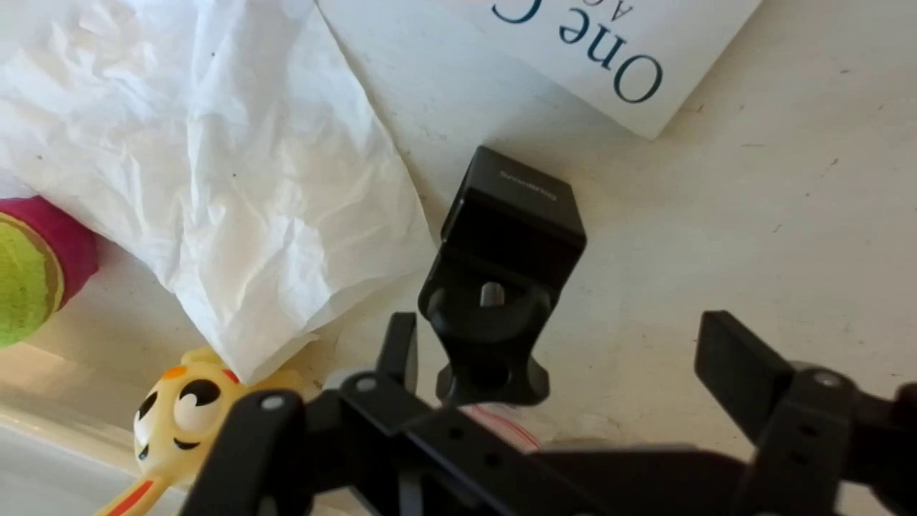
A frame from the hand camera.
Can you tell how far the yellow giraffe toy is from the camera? Roughly 21.1 cm.
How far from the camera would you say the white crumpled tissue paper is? Roughly 23.5 cm.
